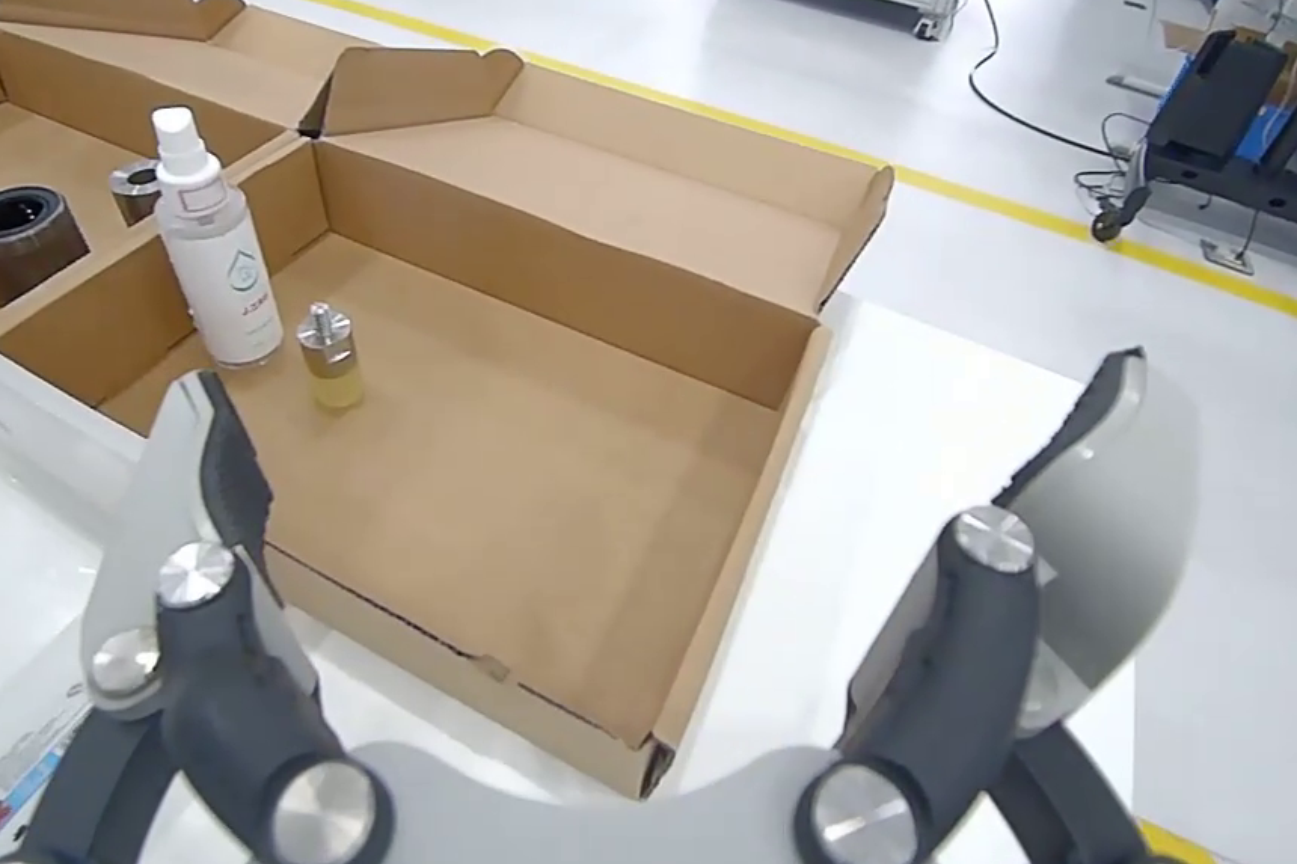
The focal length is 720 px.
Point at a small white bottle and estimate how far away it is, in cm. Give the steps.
Pixel: (205, 219)
Endpoints: (168, 249), (252, 221)
Size in pixels = sqrt((252 - 168)^2 + (249 - 221)^2) = 89 px
True size ≈ 4.1 cm
Depth = focal length * true size / size in pixels = 720 * 4.1 / 89 = 33.2 cm
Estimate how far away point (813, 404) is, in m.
0.41
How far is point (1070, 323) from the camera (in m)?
1.47
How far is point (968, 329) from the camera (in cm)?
142.6
